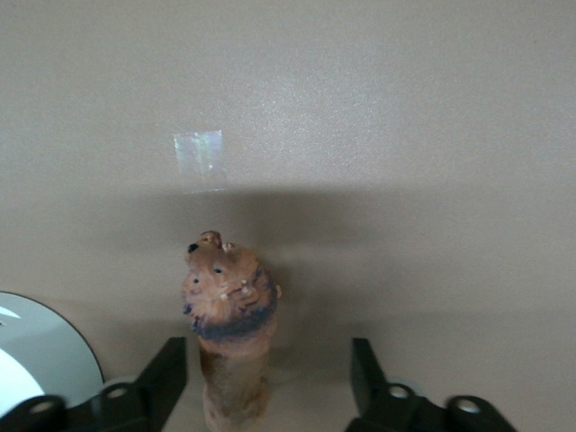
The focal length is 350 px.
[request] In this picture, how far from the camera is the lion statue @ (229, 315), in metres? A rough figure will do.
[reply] Approximately 0.12 m.
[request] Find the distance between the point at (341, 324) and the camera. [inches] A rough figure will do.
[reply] I'd say 7 in.
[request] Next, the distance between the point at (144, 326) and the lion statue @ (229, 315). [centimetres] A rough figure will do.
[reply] Straight line: 9 cm.
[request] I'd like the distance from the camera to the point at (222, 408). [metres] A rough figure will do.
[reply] The depth is 0.15 m.
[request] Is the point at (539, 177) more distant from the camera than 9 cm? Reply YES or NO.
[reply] YES.
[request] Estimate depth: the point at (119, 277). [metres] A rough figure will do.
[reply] Roughly 0.18 m from the viewpoint.
